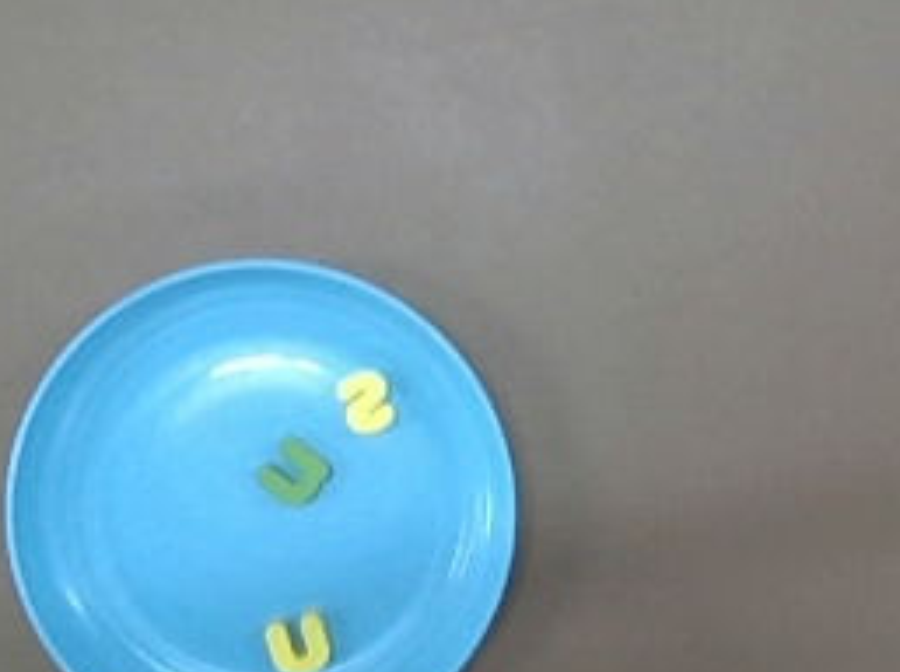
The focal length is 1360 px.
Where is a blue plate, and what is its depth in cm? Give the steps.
Pixel: (260, 474)
Endpoints: (8, 512), (513, 512)
Span in pixels = 513 − 8 = 505 px
True span ≈ 19.6 cm
Distance from the camera = focal length × true span / span in pixels = 1360 × 19.6 / 505 = 52.8 cm
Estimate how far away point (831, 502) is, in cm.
56.1
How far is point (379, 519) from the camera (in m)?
0.547
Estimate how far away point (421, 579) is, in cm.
54.7
